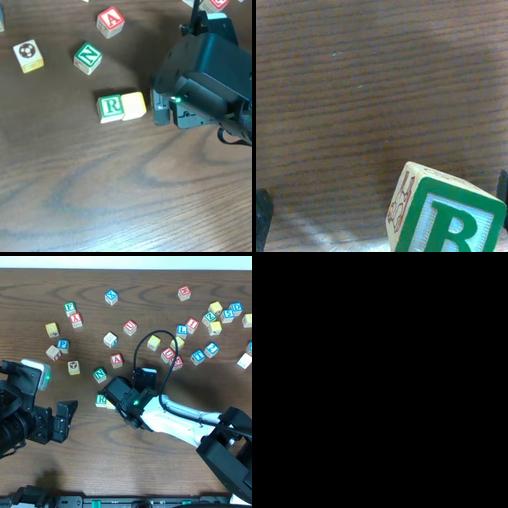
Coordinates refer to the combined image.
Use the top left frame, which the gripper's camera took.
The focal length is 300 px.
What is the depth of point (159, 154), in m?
0.418
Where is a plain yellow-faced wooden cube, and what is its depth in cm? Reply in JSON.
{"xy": [134, 106], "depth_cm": 40.0}
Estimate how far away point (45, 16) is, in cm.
44.9
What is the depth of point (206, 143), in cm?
43.4
